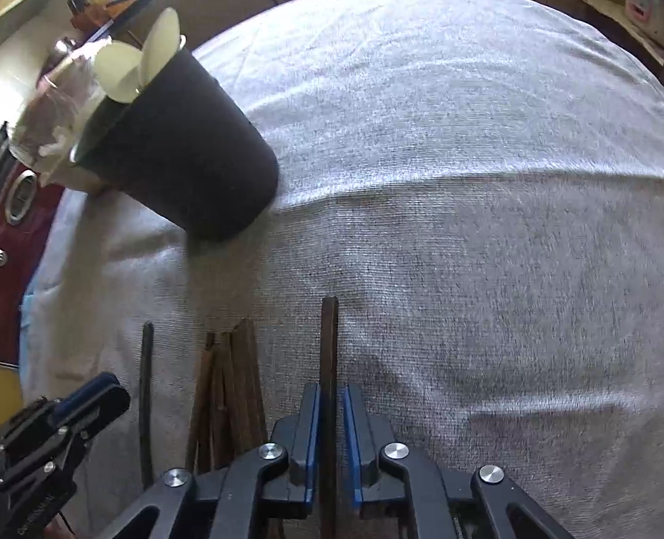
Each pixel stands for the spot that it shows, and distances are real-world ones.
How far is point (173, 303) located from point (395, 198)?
0.15 metres

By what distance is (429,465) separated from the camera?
65 mm

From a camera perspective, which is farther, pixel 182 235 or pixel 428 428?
pixel 182 235

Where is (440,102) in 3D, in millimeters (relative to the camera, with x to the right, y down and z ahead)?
(67, -106, 163)

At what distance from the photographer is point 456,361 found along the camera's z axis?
0.373ft

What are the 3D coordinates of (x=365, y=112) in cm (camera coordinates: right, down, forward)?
(2.1, -10.2, 17.8)

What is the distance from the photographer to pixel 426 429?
0.351 feet

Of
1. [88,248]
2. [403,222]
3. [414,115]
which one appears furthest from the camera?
[88,248]

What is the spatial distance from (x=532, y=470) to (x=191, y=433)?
17.2cm

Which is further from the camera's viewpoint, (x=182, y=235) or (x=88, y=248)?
(x=88, y=248)

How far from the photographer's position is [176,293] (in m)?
0.18

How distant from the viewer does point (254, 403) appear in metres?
0.13

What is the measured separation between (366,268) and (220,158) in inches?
3.47

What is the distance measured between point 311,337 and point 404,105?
0.15 m

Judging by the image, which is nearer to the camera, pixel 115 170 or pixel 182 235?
pixel 115 170

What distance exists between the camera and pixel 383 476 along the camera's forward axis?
65 mm

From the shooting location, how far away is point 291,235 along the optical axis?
162 mm

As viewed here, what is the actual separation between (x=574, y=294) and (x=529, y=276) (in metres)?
0.02

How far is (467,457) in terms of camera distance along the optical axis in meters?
0.10

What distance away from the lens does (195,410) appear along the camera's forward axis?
0.14m

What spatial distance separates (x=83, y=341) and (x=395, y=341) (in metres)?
0.28

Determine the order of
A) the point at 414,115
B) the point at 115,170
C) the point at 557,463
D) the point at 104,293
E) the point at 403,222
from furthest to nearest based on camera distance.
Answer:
the point at 104,293
the point at 414,115
the point at 403,222
the point at 115,170
the point at 557,463

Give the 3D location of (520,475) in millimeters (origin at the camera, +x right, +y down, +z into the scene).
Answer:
(79, 81, 86)
